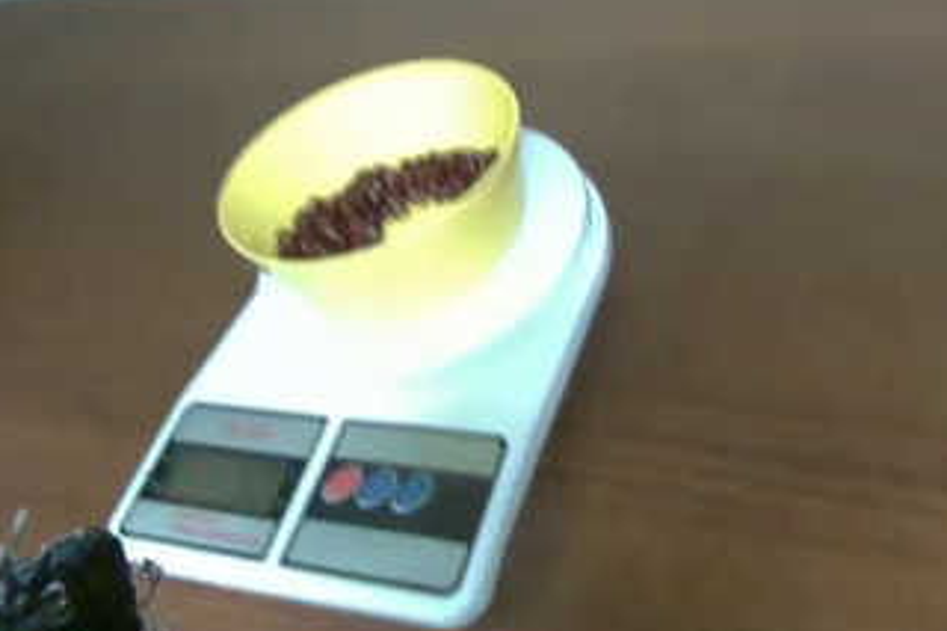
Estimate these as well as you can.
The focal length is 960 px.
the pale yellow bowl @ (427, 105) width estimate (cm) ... 12
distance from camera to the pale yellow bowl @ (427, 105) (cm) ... 41
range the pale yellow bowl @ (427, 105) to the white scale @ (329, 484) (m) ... 0.16
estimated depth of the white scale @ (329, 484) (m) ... 0.34
